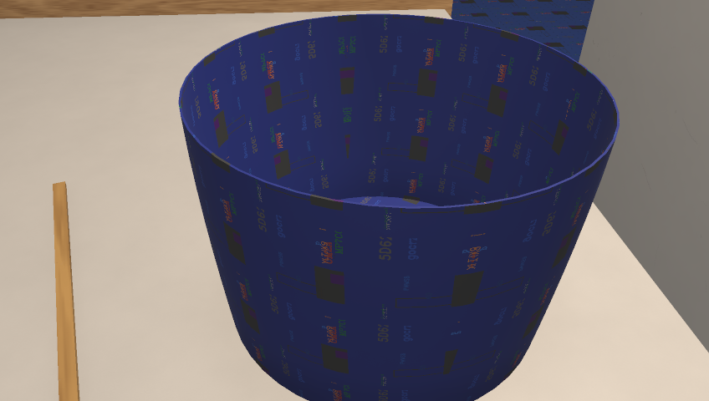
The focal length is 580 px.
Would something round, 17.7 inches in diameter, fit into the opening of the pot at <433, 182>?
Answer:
no
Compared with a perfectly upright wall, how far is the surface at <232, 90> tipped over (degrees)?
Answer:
3
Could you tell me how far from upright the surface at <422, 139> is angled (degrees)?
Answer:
5
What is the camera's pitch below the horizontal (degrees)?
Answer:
36
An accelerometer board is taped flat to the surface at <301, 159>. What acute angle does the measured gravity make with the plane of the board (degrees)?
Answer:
5
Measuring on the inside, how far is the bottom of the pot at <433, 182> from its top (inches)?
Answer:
5.9
